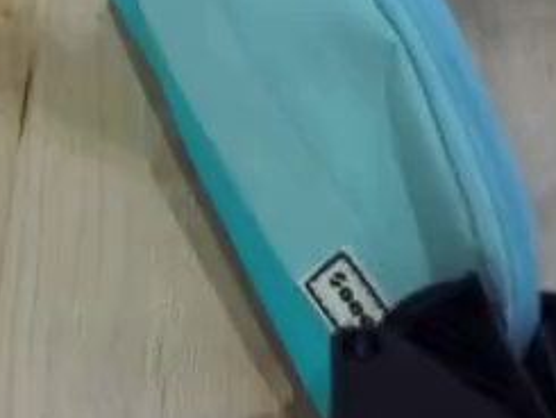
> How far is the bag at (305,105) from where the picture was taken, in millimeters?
about 210 millimeters
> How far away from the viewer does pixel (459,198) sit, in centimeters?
about 18.8 centimeters
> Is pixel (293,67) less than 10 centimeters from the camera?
no
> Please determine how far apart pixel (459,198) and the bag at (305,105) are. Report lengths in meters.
about 0.048 meters
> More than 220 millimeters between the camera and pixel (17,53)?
yes
